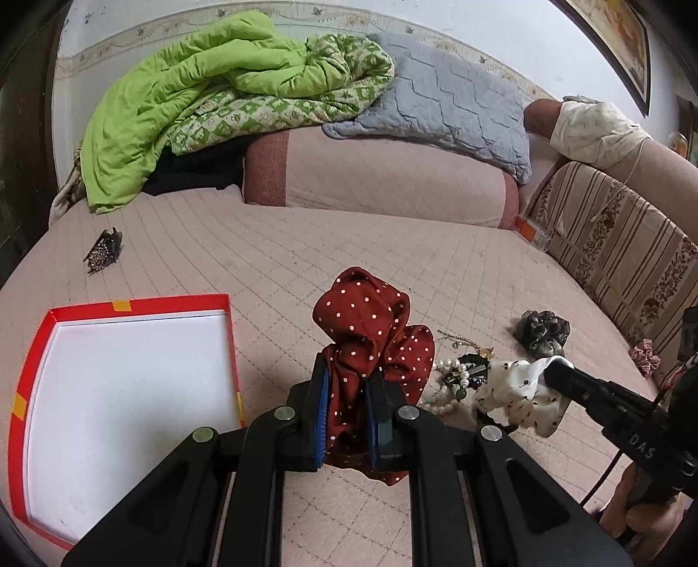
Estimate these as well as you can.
Pick the nearer of the spot at pixel x=461, y=173 and the spot at pixel x=376, y=333. -> the spot at pixel x=376, y=333
What is the depth value of the spot at pixel x=299, y=439? A rough figure will do. -> 3 inches
How far away does the spot at pixel x=342, y=182 sit from the point where this was shot? A rough figure will do. -> 22 inches
What's the range from the camera to the spot at pixel x=130, y=404? A rough figure will do. -> 6 inches
